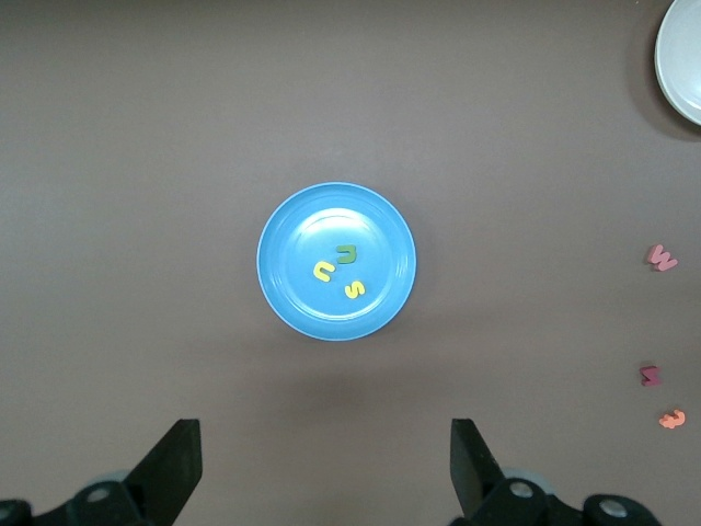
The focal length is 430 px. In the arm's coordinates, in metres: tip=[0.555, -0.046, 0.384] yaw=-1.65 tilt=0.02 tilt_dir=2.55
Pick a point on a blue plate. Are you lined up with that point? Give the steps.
Blue plate: at (336, 251)
Spot straight below the gripper: (348, 285)
Error right in the image ≈ -0.015 m
Error up in the image ≈ 0.043 m
Image right, in the arm's axes = (cos(yaw), sin(yaw)) = (cos(-1.65), sin(-1.65)) = (-0.079, -0.997)
Image up, in the arm's axes = (-sin(yaw), cos(yaw)) = (0.997, -0.079)
Move = error right × image right + error up × image up = -0.015 × (-0.079, -0.997) + 0.043 × (0.997, -0.079) = (0.044, 0.012) m
New position = tip + move = (0.555, -0.046) + (0.044, 0.012) = (0.599, -0.034) m
Length of the move = √(0.044² + 0.012²) = 0.046 m
Lined up (within 0.02 m)? 0.046 ≥ 0.02, so no
